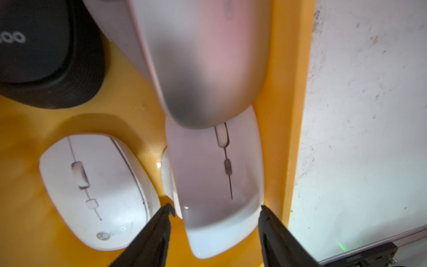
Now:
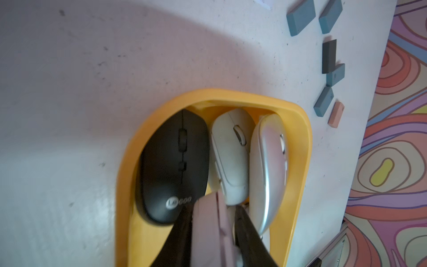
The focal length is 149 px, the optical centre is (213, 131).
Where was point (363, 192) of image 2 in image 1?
out of view
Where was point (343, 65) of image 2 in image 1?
out of view
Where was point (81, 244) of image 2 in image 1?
out of view
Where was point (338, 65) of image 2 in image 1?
out of view
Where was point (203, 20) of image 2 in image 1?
out of view
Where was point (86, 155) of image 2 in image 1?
out of view
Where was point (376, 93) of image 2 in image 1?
out of view
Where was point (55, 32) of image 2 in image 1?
out of view
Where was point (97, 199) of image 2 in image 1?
out of view
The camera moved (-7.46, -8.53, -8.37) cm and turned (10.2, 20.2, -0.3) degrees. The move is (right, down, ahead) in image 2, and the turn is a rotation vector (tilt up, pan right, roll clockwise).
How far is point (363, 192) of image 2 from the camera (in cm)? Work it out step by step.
Same point in image 1: out of view, so can't triangulate
Depth by eye ≈ 50.6 cm
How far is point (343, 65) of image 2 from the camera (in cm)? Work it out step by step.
Same point in image 1: out of view, so can't triangulate
Depth by eye ≈ 26.9 cm
